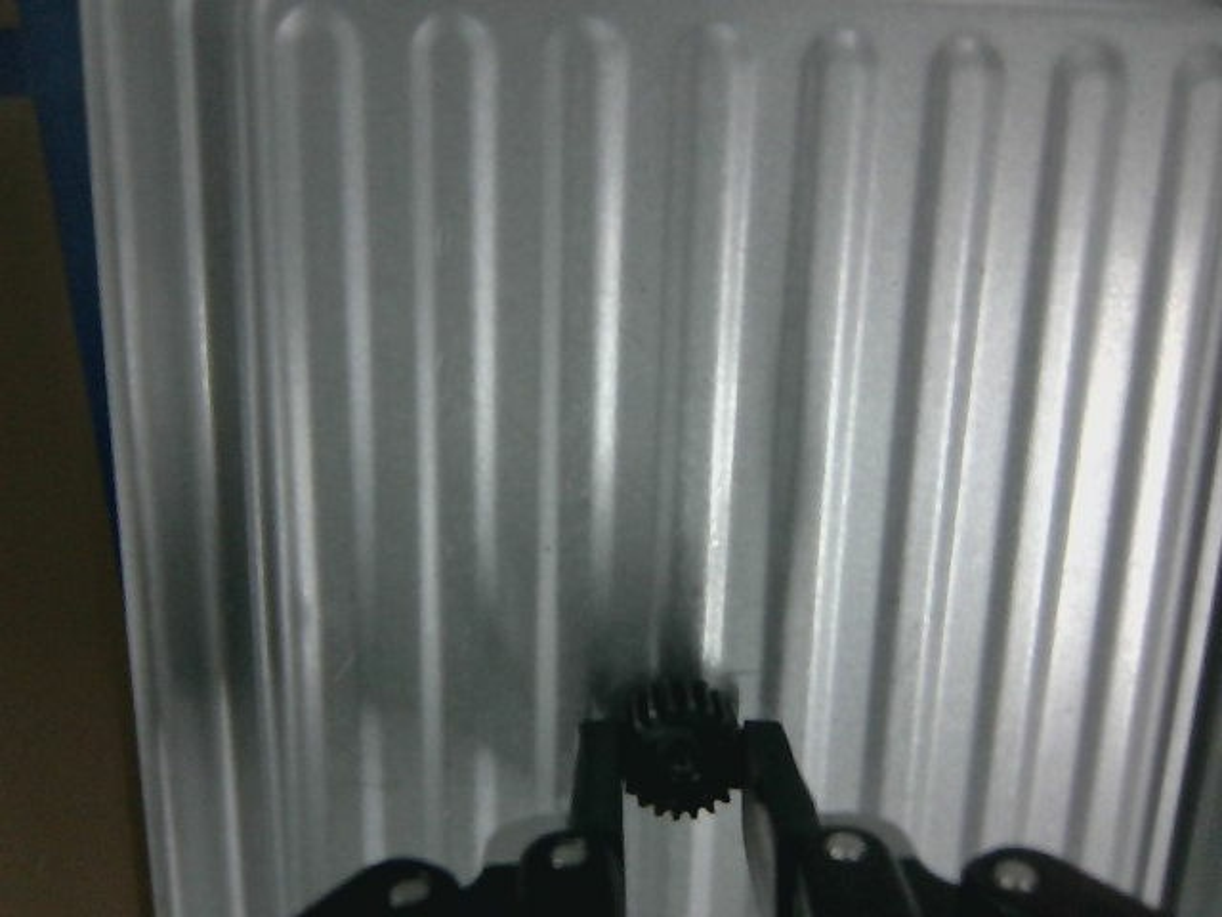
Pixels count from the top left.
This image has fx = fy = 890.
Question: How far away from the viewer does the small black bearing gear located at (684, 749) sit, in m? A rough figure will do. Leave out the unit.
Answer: 0.15

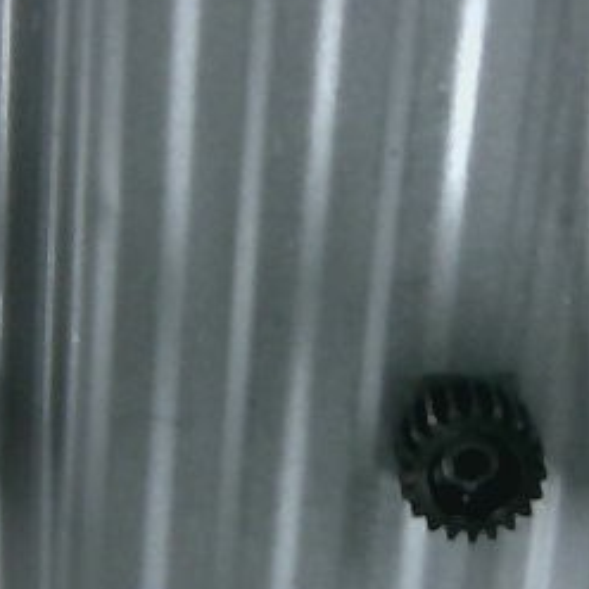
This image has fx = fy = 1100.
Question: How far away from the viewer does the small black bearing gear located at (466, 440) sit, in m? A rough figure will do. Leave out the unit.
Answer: 0.16

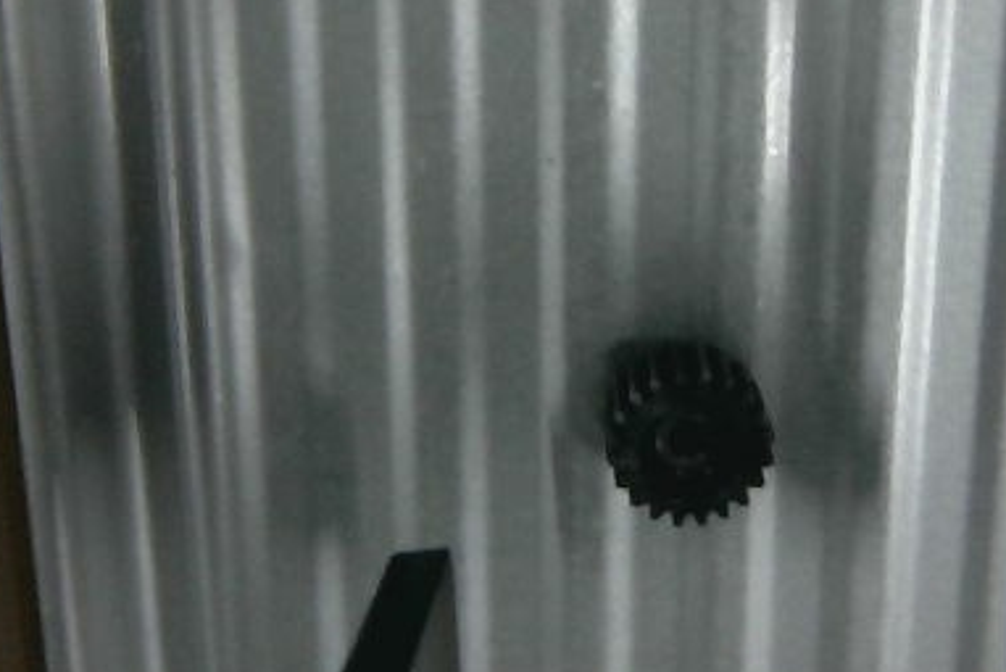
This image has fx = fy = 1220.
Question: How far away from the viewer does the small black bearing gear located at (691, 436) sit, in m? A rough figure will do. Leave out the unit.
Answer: 0.16

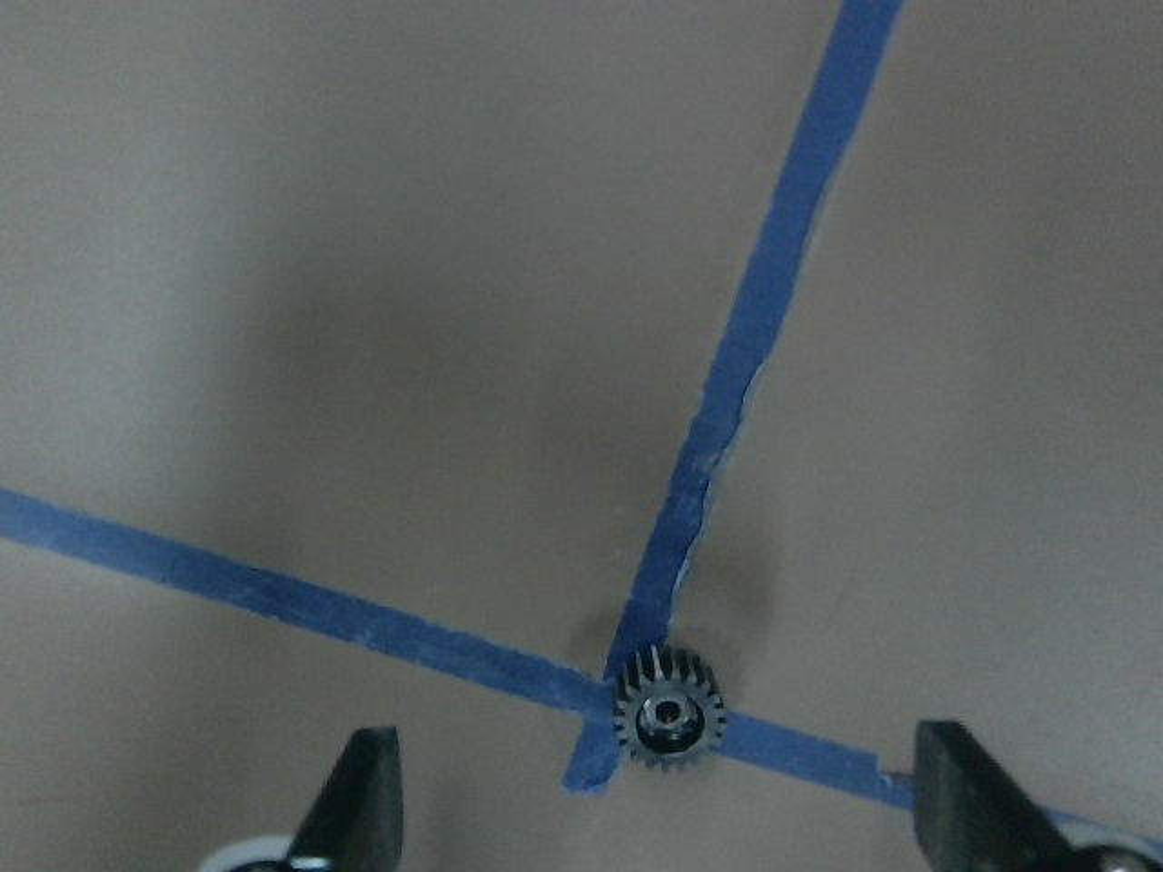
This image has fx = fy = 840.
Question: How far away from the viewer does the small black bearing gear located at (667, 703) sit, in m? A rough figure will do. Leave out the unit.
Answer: 0.17

